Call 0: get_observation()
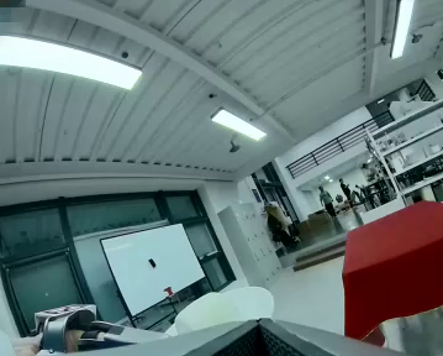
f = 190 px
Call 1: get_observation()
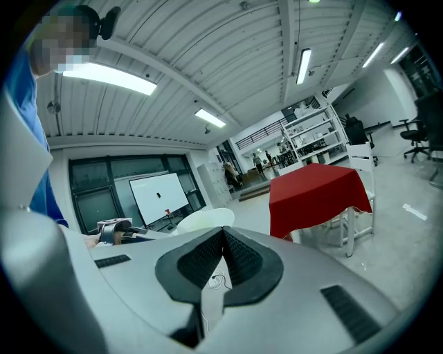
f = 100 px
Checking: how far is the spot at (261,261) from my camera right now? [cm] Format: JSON {"value_cm": 5}
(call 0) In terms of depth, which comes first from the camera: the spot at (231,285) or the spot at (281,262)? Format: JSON {"value": "spot at (231,285)"}
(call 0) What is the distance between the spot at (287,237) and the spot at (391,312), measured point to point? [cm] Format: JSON {"value_cm": 445}
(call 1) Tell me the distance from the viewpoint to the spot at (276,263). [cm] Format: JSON {"value_cm": 5}
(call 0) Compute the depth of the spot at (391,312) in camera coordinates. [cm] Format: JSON {"value_cm": 37}
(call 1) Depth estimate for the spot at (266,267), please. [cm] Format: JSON {"value_cm": 5}
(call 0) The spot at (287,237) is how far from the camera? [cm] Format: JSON {"value_cm": 452}
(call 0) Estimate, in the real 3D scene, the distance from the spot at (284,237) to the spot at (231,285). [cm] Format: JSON {"value_cm": 213}
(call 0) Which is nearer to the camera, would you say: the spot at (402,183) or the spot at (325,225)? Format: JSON {"value": "spot at (402,183)"}
